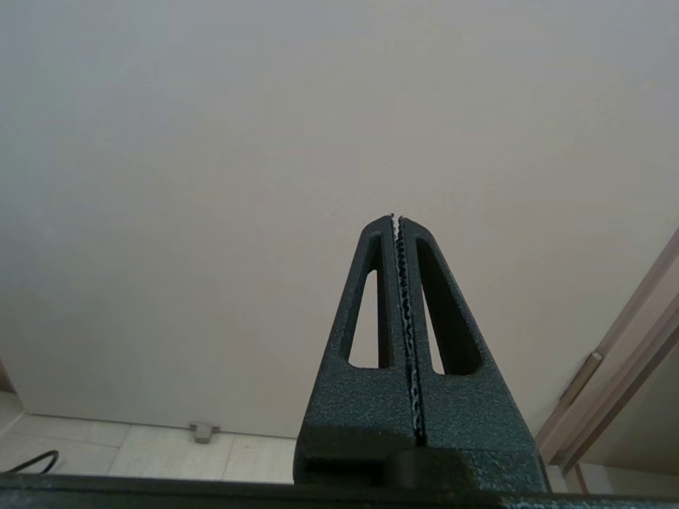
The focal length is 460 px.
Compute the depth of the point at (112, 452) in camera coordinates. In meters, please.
0.808 m
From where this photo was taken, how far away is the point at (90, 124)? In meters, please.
0.492 m
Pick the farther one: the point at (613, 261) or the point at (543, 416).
The point at (543, 416)
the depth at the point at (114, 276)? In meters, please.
0.624 m
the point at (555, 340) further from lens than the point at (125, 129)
Yes
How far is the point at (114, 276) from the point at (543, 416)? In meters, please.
0.713 m
